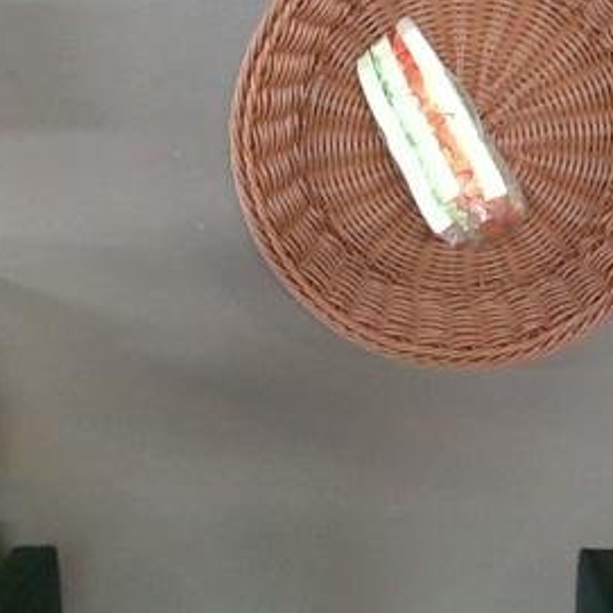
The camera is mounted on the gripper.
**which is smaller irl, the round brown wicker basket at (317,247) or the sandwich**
The sandwich

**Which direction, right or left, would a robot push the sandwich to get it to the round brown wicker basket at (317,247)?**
Left

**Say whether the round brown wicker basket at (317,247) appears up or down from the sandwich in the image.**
Down

